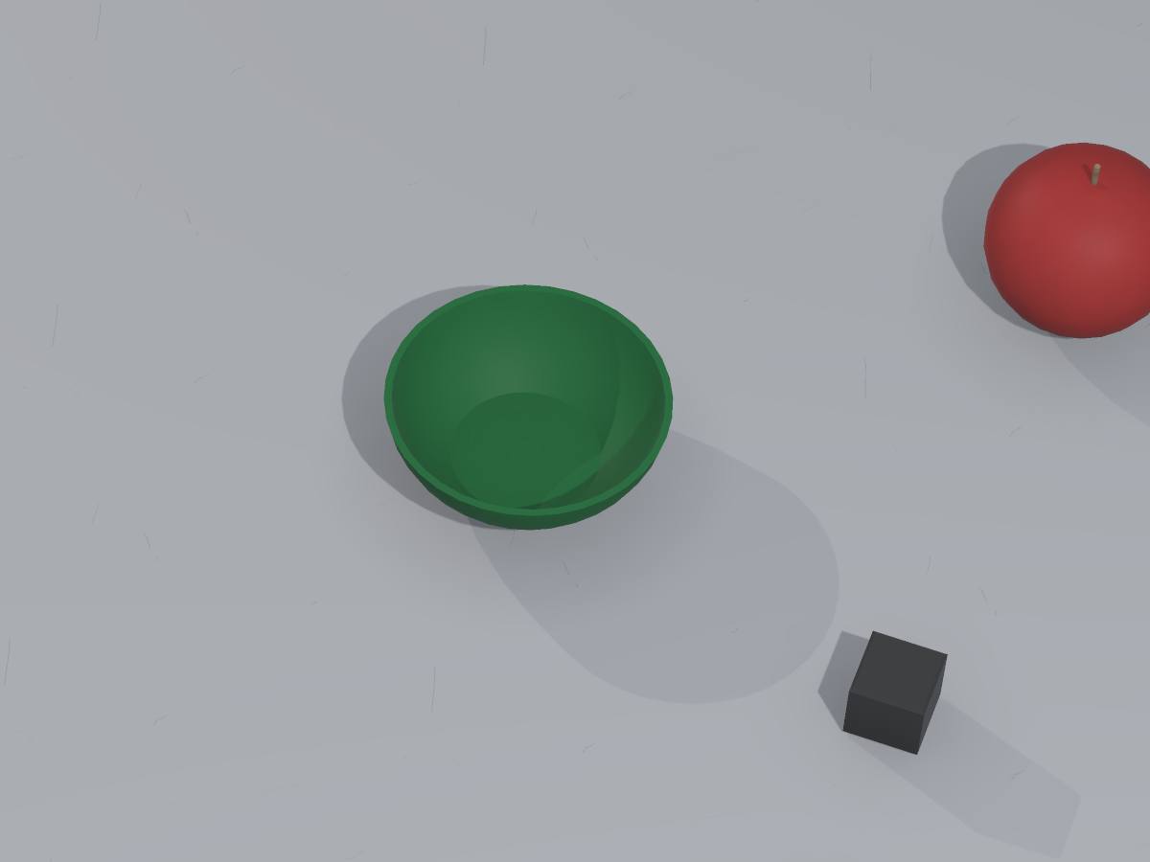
straight-line distance the bowl at column 528, row 405 to the block at column 894, row 692:
0.7 feet
the block at column 894, row 692 depth value:
6.0 feet
the bowl at column 528, row 405 z distance from camera:
6.4 feet
camera range to the spot at column 592, row 304:
6.3 feet
distance from camera to the spot at column 1096, row 371:
6.4 feet
depth reading for the spot at column 932, row 460:
6.3 feet
